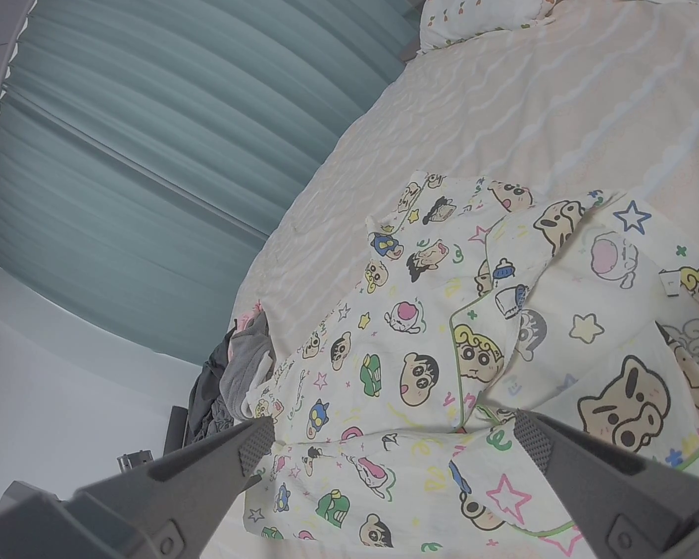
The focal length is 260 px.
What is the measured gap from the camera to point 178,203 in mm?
1449

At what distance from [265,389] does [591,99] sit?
672 mm

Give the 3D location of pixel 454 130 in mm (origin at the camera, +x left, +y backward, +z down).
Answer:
(-166, -368, -250)

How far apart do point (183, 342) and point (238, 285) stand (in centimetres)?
87.8

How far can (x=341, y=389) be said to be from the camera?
1.019ft

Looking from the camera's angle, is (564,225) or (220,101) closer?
(564,225)

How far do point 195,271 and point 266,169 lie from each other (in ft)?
2.939

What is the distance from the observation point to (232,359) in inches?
23.05

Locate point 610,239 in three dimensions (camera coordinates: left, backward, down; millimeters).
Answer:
(-186, -127, -32)

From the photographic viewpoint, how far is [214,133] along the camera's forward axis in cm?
126.5

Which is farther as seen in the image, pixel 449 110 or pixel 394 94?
pixel 394 94

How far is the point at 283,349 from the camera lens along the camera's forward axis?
1.721ft

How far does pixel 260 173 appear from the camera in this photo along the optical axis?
144.5cm

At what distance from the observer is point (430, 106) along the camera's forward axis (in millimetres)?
492

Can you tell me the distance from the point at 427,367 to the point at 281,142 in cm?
149.9

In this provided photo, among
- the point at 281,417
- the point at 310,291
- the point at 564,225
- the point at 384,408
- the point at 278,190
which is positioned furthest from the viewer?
the point at 278,190

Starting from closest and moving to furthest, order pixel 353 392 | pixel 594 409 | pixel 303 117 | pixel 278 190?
pixel 594 409 → pixel 353 392 → pixel 303 117 → pixel 278 190

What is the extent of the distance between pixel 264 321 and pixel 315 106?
1.196 m

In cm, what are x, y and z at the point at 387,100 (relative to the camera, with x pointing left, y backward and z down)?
(-12.4, -84.0, -67.1)

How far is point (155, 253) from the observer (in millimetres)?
1596

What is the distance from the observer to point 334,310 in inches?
15.61

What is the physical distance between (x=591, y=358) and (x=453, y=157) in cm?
31.9

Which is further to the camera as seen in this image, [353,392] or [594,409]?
[353,392]
